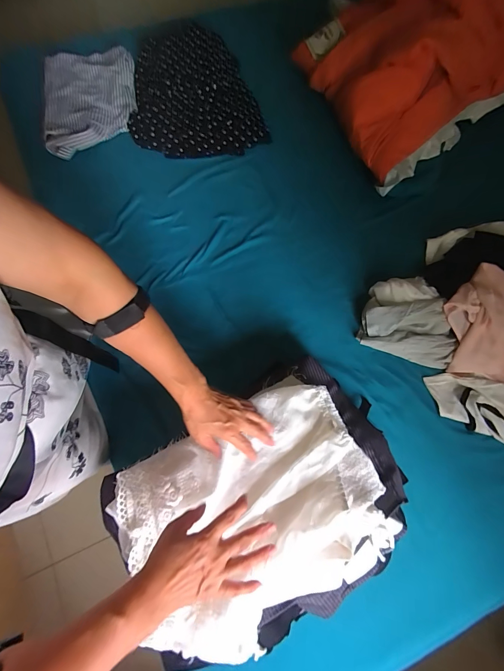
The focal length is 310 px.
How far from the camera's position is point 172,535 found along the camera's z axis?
0.366 metres

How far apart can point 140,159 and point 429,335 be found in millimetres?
886

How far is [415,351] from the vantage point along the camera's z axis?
2.298 ft

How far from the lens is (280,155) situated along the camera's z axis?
91.4 centimetres

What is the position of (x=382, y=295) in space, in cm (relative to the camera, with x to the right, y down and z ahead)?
(30.7, -9.6, 73.5)

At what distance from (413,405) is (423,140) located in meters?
0.687

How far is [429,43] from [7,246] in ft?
3.324

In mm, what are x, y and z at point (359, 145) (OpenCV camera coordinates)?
(296, -525, 858)

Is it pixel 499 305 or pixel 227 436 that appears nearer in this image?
pixel 227 436

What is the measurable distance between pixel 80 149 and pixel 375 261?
85.4cm

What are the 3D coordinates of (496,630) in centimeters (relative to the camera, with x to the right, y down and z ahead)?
(74.9, 90.5, 95.4)

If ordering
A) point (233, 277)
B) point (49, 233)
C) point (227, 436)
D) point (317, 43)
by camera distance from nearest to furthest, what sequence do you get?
point (49, 233) → point (227, 436) → point (233, 277) → point (317, 43)

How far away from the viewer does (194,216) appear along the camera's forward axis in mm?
831

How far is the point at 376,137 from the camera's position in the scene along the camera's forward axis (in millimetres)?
826

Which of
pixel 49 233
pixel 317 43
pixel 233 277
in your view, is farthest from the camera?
pixel 317 43

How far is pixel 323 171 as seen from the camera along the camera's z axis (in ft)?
2.954

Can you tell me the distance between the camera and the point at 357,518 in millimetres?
465

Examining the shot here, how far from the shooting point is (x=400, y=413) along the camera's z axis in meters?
0.694

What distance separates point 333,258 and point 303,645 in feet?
2.684

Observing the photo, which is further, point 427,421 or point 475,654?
point 475,654

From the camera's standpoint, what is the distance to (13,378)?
0.242 metres

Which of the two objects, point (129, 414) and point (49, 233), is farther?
point (129, 414)

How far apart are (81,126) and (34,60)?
425mm
